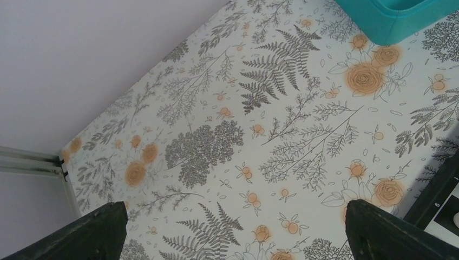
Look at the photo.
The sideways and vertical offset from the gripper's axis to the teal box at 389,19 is 17.7 cm to the right and 7.4 cm up.
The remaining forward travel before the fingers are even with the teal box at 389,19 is 22.4 cm.
